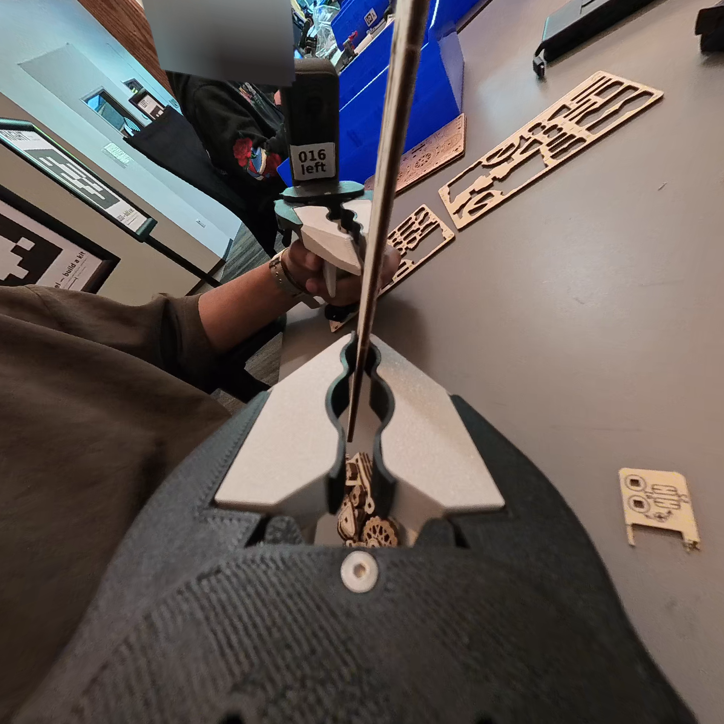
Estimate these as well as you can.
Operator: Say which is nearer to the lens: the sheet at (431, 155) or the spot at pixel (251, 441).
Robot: That's the spot at pixel (251, 441).
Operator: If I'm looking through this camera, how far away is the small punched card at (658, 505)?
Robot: About 5.2 inches.
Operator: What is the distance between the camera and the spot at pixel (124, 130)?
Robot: Roughly 146.6 inches from the viewpoint.
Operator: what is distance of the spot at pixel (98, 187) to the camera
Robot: I'd estimate 30.5 inches.
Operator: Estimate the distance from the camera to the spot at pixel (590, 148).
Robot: Depth: 9.8 inches.
